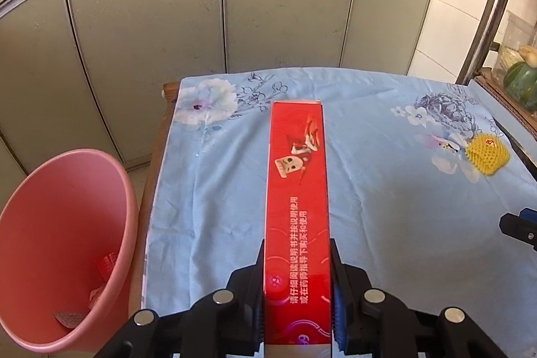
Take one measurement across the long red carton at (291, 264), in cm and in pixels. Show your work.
Actual size: about 2.4 cm
Endpoints: (263, 264), (330, 264)
Apparent size = 330 - 263 = 67 px
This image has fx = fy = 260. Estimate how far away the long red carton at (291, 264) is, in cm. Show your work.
Distance from the camera = focal length * actual size / apparent size = 260 * 2.4 / 67 = 9.3 cm
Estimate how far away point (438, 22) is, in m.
0.781
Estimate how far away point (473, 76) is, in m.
0.417
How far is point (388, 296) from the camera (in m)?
0.078
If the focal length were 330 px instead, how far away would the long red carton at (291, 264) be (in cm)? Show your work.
Distance from the camera = focal length * actual size / apparent size = 330 * 2.4 / 67 = 11.8 cm
